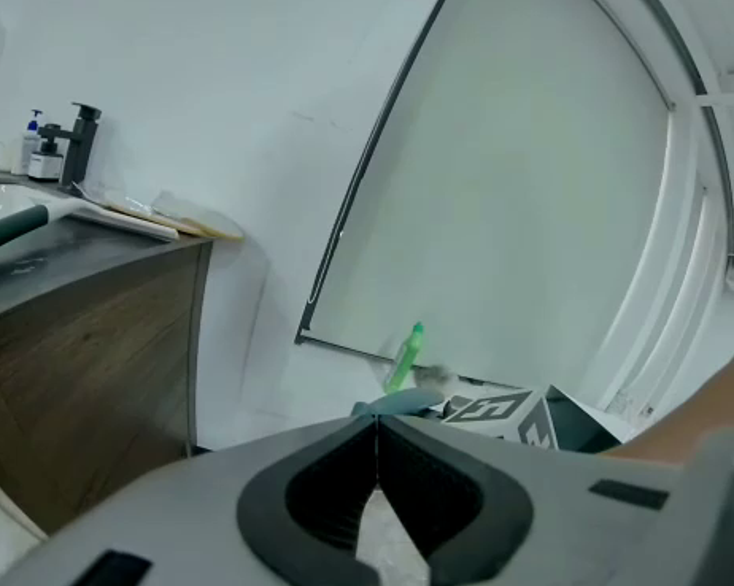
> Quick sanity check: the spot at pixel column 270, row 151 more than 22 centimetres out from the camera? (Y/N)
Y
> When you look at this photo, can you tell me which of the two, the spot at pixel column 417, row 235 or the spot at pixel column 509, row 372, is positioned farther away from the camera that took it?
The spot at pixel column 509, row 372
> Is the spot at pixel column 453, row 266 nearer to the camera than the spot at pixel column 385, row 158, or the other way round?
The spot at pixel column 385, row 158
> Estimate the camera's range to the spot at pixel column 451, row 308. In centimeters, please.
80.6 centimetres
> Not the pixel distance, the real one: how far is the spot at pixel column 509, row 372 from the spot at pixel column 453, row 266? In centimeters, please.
61.0 centimetres
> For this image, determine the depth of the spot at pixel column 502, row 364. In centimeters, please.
93.1 centimetres
